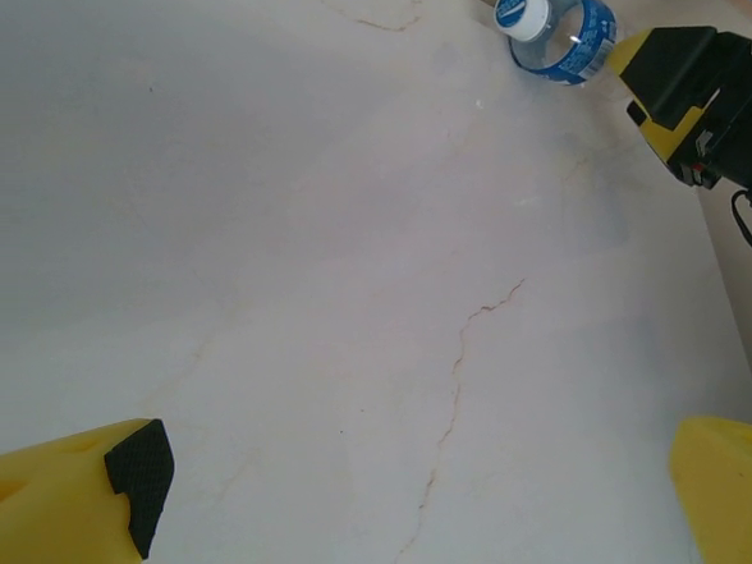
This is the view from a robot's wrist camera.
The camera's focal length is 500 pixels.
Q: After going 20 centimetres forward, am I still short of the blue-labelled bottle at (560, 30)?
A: Yes
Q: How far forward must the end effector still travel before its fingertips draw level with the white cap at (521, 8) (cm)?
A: 31.0
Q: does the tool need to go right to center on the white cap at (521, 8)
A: Yes
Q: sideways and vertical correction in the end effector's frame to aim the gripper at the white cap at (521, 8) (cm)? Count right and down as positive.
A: 7.2, -7.7
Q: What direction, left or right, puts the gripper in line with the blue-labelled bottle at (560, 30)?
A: right
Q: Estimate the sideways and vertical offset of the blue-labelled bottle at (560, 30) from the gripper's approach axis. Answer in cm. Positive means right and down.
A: 10.0, -6.3
